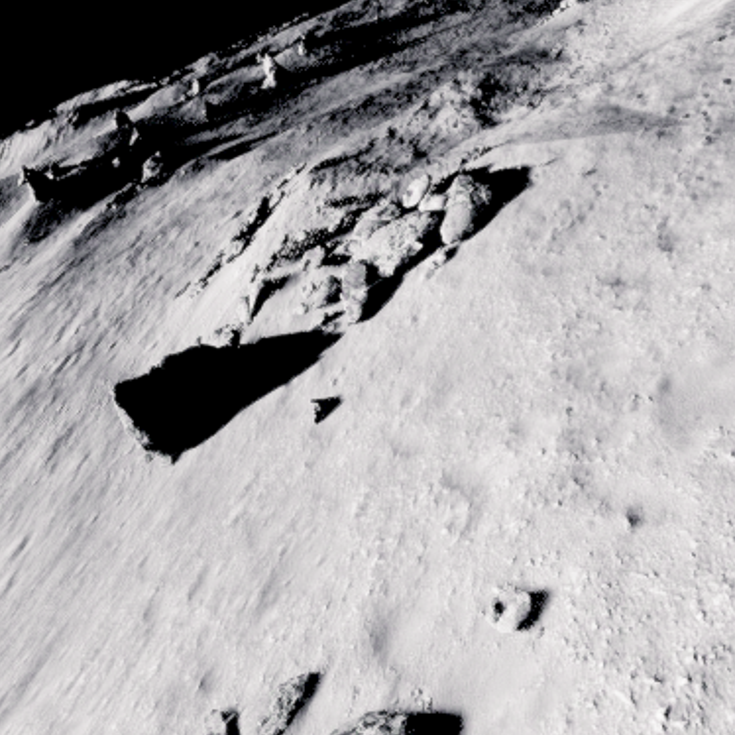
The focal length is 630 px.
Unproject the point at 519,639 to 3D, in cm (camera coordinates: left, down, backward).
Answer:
(-144, 255, -612)

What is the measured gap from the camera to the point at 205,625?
9.69m

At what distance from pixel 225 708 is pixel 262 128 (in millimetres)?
70115

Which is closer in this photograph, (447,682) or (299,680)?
(447,682)

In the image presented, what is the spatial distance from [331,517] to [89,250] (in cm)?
4568

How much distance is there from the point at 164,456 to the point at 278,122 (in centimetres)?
6130

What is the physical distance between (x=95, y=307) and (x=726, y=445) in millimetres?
34146

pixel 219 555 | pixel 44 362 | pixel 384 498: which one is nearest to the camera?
pixel 384 498

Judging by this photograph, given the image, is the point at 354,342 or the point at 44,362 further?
the point at 44,362

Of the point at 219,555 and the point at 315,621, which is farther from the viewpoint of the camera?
the point at 219,555

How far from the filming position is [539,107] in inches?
798

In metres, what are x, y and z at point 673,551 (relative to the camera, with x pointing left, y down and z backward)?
(-2.76, 1.64, -5.81)

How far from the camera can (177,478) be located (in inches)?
593

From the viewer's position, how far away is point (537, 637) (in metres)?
5.99

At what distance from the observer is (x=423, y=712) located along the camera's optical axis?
6.16 meters

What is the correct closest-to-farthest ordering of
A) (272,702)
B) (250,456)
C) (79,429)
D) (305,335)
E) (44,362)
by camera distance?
(272,702)
(250,456)
(305,335)
(79,429)
(44,362)

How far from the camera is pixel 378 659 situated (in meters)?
7.08

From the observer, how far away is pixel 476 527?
25.2 ft

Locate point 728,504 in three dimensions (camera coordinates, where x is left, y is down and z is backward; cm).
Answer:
(-331, 124, -586)

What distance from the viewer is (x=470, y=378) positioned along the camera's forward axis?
10368 mm

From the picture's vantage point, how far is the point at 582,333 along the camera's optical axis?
371 inches

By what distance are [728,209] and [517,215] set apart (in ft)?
14.6

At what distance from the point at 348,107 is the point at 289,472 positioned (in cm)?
4244
